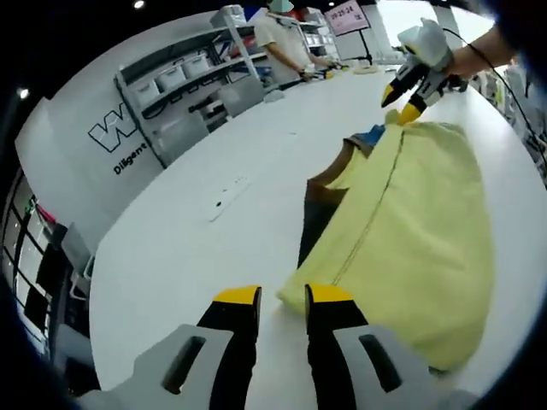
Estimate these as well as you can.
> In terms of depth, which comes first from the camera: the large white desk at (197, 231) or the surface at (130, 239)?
the large white desk at (197, 231)
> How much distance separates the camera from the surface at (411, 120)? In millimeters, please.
~217 mm
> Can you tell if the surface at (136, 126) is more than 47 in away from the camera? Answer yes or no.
yes
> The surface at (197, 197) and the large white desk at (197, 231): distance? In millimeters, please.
~105 mm
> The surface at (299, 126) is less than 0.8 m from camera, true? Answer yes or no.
yes
